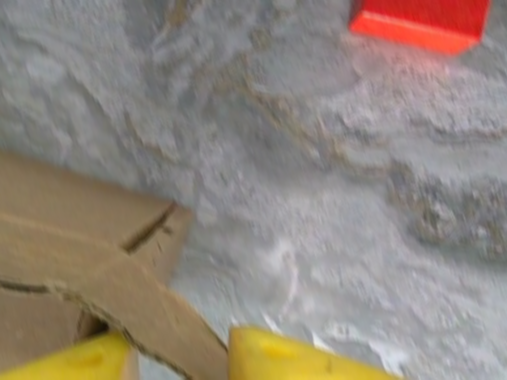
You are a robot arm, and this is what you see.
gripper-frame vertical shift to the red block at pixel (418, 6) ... up by 3.4 centimetres
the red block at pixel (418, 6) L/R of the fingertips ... right
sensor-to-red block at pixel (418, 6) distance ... 25.3 centimetres
